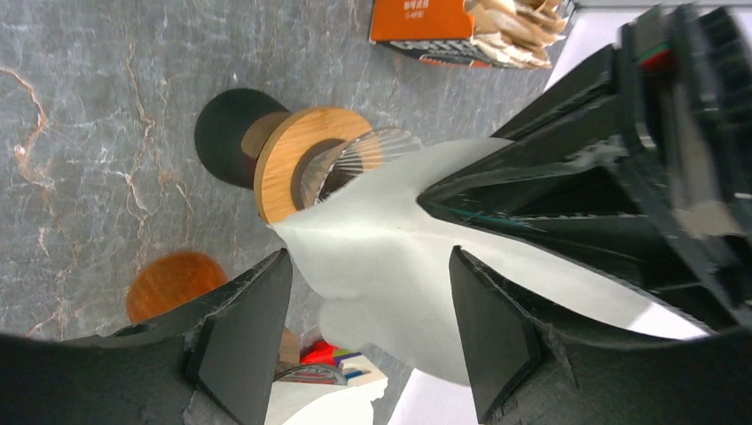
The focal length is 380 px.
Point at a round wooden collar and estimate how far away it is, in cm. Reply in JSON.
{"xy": [319, 124], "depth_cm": 24.2}
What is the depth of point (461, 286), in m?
0.129
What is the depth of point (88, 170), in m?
0.290
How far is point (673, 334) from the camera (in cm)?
55.4
